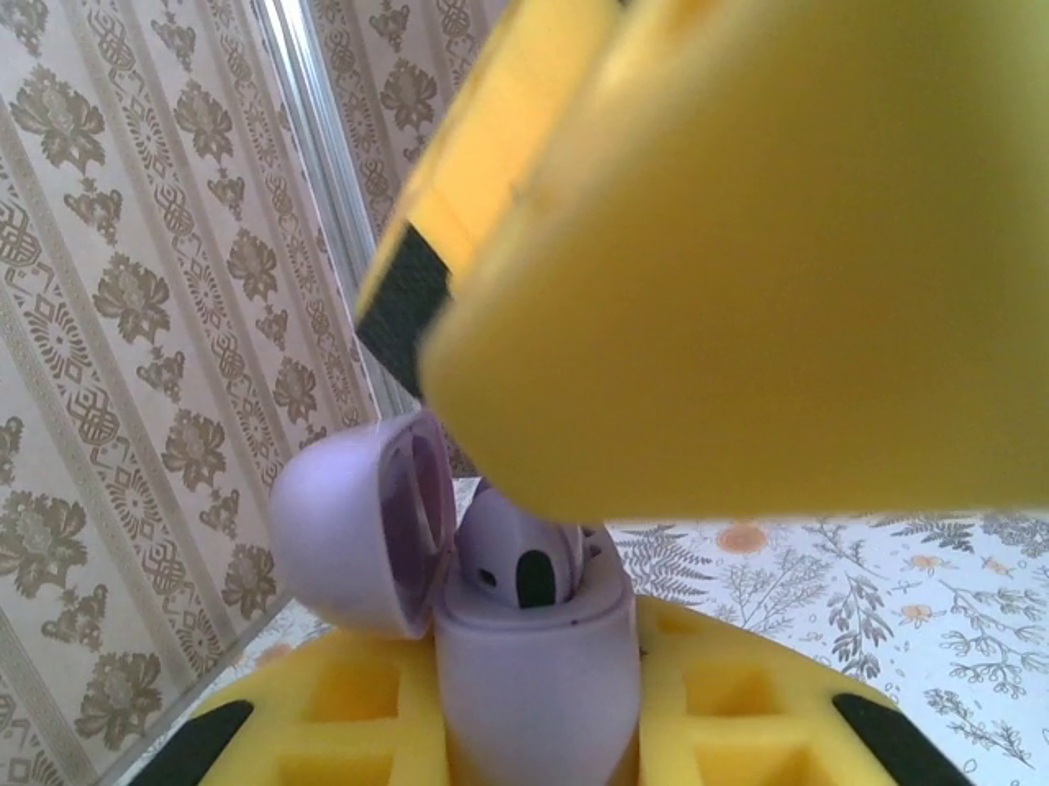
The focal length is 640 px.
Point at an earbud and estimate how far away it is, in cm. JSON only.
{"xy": [520, 573], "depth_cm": 5.8}
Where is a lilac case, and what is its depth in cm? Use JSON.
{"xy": [535, 672], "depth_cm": 5.3}
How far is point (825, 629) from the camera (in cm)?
41.8
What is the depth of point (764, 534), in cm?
53.1
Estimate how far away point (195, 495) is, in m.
0.55
